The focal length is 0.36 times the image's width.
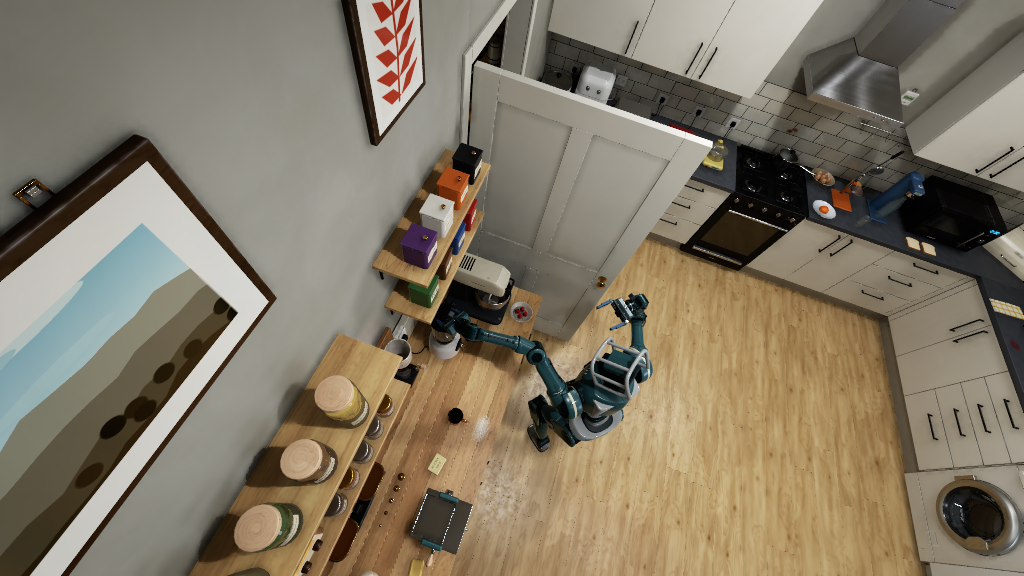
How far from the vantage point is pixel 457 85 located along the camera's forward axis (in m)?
1.49

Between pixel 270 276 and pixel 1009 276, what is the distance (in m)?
4.95

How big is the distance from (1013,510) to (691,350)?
2.00 metres

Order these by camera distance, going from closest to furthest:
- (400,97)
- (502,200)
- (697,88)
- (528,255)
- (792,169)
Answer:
(400,97) < (502,200) < (528,255) < (697,88) < (792,169)

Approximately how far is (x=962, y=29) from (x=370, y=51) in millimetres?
3603

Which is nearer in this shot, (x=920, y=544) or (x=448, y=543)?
(x=448, y=543)

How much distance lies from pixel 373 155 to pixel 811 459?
12.405ft

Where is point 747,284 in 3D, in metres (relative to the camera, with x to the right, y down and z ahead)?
(2.301, -0.034, 3.824)

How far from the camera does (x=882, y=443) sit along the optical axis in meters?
3.22

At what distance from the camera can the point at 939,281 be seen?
126.04 inches

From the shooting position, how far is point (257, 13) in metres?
0.57

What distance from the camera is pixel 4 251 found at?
1.249 ft

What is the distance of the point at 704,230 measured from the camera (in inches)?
138.87

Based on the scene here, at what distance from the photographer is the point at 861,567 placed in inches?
107.74

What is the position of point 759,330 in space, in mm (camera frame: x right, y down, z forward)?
(2265, 389, 3581)

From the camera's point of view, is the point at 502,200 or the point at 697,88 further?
the point at 697,88

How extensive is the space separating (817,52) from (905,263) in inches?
72.65

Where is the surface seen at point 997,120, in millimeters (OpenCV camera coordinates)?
(3038, -1048, 2449)

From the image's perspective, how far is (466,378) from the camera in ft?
6.75

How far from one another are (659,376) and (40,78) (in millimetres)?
3420

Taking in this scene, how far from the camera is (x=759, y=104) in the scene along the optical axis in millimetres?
3096

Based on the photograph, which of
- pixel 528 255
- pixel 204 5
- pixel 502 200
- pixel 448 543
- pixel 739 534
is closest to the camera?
pixel 204 5

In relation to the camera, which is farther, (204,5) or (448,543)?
(448,543)
